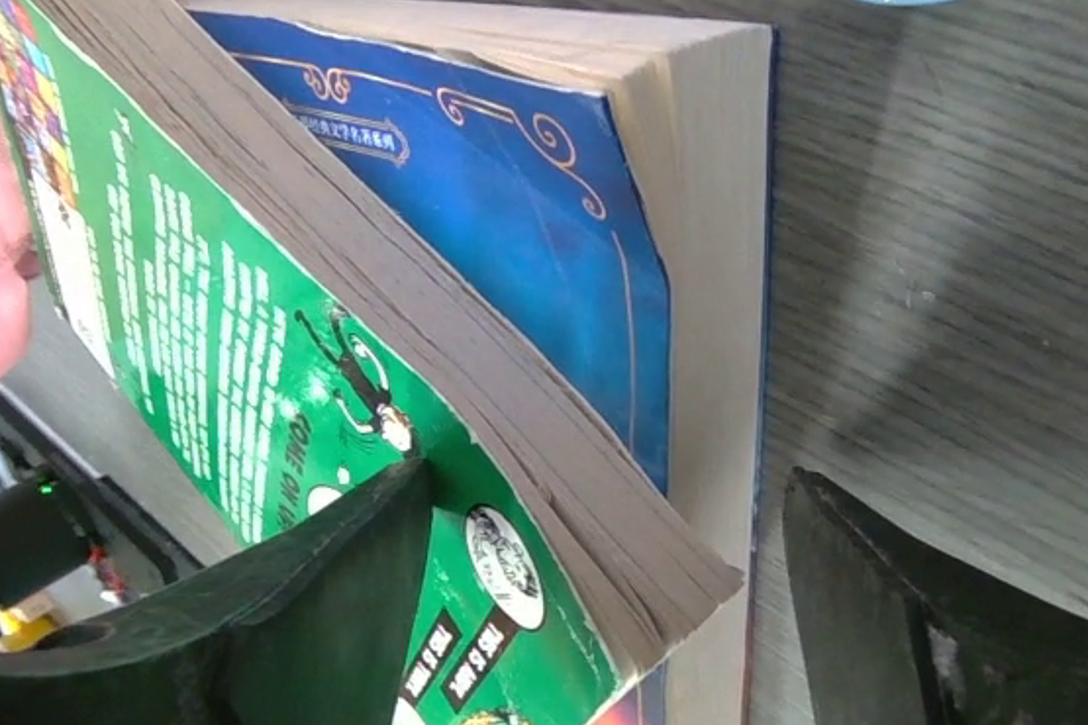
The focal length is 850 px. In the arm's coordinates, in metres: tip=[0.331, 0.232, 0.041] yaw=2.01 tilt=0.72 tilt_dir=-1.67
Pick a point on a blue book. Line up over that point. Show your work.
Blue book: pixel (540, 228)
Spot straight below the gripper: (603, 480)
Offset right in the picture ≈ -0.011 m
Offset up in the picture ≈ 0.045 m
Picture right, in the arm's axes = (cos(yaw), sin(yaw)) = (cos(2.01), sin(2.01)) = (-0.425, 0.905)
Picture up, in the arm's axes = (-sin(yaw), cos(yaw)) = (-0.905, -0.425)
Move = offset right · picture right + offset up · picture up = -0.011 · (-0.425, 0.905) + 0.045 · (-0.905, -0.425) = (-0.036, -0.029) m
New position = tip + move = (0.331, 0.232) + (-0.036, -0.029) = (0.295, 0.203) m
Length of the move = √((-0.036)² + (-0.029)²) = 0.046 m
Lined up already (within 0.02 m)? 0.046 ≥ 0.02, so no
